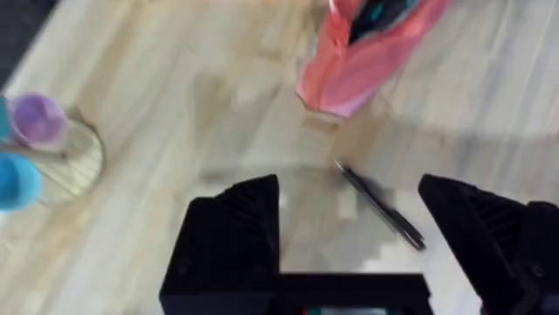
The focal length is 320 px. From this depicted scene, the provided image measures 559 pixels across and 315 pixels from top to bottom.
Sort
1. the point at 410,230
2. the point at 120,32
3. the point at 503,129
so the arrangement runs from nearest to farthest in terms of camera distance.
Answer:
the point at 410,230
the point at 503,129
the point at 120,32

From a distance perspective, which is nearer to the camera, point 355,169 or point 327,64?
point 327,64

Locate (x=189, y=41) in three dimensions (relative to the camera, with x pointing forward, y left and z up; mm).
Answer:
(411, 114, 154)

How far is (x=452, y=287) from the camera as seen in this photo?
362 mm

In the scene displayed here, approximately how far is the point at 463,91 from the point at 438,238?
18.3 centimetres

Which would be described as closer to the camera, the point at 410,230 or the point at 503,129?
the point at 410,230

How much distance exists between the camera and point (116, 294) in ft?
1.19

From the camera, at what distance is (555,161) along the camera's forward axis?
0.38 m

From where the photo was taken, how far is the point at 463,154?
38.3 cm

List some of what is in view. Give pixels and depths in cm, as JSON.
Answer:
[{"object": "pen", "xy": [379, 204], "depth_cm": 36.9}, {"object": "bag", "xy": [367, 53], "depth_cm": 31.7}]

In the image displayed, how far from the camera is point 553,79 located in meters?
0.40

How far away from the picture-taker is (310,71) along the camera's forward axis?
354 mm

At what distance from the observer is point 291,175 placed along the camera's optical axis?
38.1cm

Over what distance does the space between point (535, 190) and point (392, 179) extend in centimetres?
16.9

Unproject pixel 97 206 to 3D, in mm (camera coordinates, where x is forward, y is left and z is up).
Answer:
(378, 214, -54)

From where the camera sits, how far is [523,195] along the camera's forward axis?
376 mm

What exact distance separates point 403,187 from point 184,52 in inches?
12.56

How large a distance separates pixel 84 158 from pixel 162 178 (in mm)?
94
